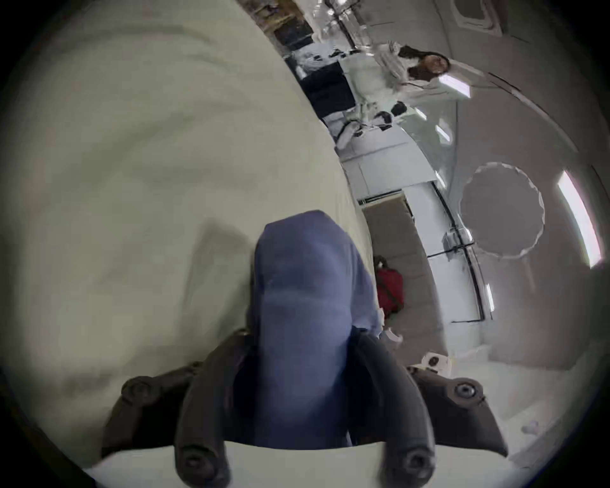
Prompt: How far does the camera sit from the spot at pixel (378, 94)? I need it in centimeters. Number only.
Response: 86.5

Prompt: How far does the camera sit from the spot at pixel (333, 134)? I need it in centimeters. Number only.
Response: 247.5

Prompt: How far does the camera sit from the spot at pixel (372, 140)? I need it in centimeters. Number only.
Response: 319.1

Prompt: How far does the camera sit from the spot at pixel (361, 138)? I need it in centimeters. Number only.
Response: 337.4

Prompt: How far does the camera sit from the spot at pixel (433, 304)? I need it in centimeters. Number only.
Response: 81.9

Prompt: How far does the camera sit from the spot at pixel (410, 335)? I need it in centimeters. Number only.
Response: 79.3

